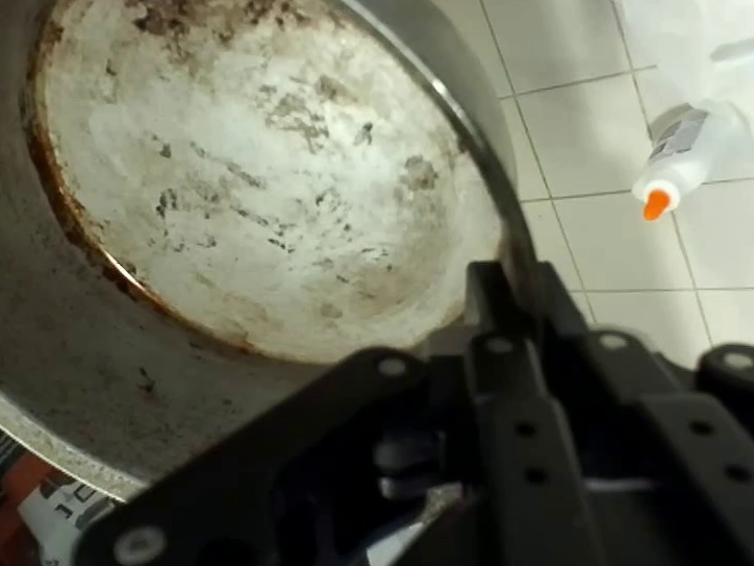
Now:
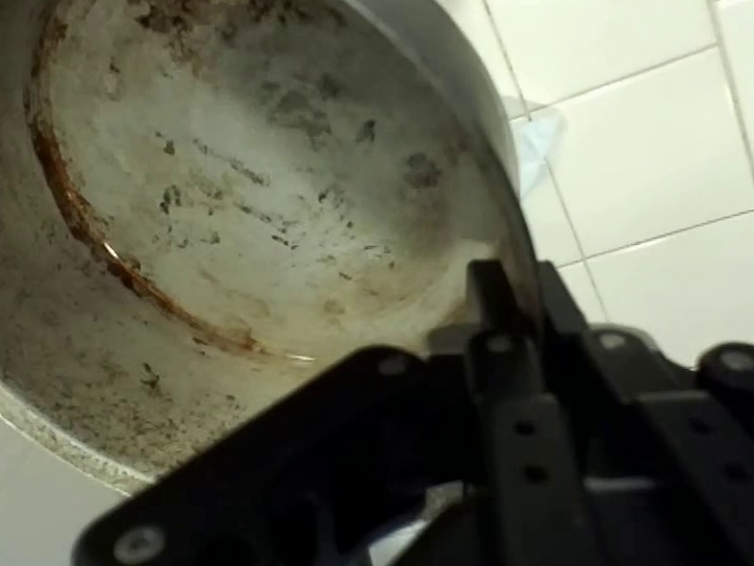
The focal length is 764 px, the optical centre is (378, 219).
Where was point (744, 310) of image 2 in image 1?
out of view
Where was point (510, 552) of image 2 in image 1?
on the gripper
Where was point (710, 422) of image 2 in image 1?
on the gripper
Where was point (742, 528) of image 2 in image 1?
on the gripper
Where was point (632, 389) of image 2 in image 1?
on the gripper
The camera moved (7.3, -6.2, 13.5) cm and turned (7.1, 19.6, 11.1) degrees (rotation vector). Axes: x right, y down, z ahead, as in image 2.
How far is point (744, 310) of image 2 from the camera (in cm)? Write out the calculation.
Same point in image 1: out of view, so can't triangulate
Depth ≈ 51.2 cm
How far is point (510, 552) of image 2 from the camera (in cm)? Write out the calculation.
Same point in image 1: it moves with the camera, so can't triangulate
Depth ≈ 7.4 cm
